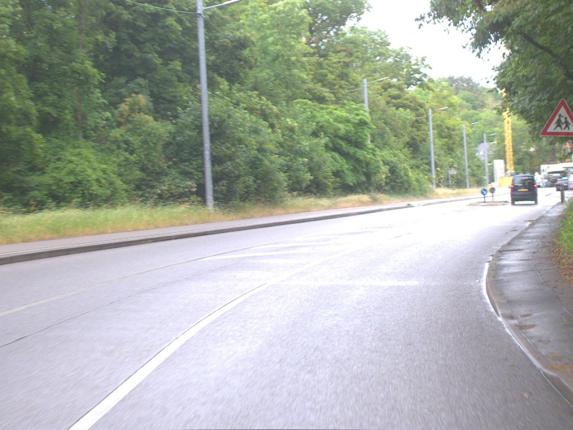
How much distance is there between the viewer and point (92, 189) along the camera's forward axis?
4266cm

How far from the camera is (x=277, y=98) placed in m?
67.5

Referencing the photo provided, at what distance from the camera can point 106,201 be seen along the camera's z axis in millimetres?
43851

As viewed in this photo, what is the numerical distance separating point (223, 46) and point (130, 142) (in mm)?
13121

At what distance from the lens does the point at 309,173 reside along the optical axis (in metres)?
66.3

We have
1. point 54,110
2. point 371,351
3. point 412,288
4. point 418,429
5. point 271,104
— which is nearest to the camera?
point 418,429

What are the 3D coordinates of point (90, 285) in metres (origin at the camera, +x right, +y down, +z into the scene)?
(-2.96, 1.06, 18.48)

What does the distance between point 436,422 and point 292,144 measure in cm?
5958

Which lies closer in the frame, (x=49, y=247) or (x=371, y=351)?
(x=371, y=351)

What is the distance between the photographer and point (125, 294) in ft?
56.5

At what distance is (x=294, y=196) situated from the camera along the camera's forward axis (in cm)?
6422

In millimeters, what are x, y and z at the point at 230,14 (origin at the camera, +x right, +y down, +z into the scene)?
(-2528, -9041, 55818)

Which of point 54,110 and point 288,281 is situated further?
point 54,110

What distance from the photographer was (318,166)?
222ft

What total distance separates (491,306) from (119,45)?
34.4 m

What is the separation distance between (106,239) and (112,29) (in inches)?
780

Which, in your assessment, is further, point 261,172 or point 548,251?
point 261,172

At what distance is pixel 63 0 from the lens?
45168 mm

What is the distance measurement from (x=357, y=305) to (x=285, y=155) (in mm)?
43020

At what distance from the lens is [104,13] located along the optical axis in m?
49.8

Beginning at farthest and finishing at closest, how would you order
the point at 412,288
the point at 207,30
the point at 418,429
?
the point at 207,30 → the point at 412,288 → the point at 418,429

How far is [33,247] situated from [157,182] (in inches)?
810

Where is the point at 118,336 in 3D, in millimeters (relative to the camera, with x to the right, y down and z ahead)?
(-1737, 1241, 12626)
